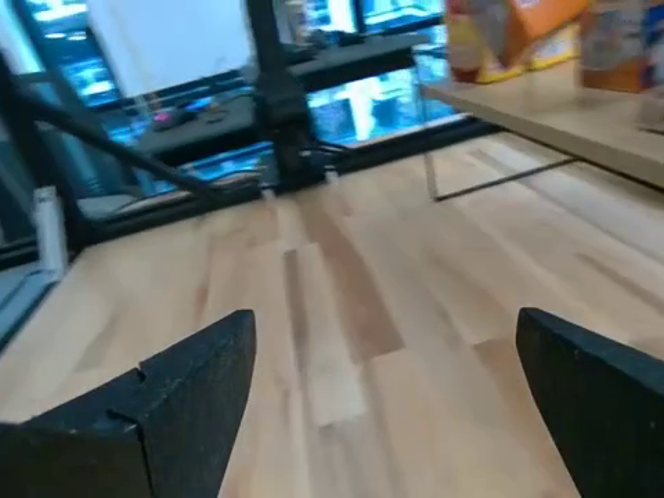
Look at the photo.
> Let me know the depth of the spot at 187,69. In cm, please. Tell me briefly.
The estimated depth of the spot at 187,69 from the camera is 332.8 cm.
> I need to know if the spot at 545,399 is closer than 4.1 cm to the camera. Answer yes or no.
no
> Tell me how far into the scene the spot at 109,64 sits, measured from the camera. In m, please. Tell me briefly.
The spot at 109,64 lies at roughly 3.203 m from the camera.
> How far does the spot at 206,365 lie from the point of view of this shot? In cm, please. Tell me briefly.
Seen from the camera, the spot at 206,365 lies at a depth of 8.0 cm.
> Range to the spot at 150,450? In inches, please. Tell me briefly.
The estimated depth of the spot at 150,450 from the camera is 2.5 in.
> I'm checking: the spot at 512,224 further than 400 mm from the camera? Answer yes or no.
yes
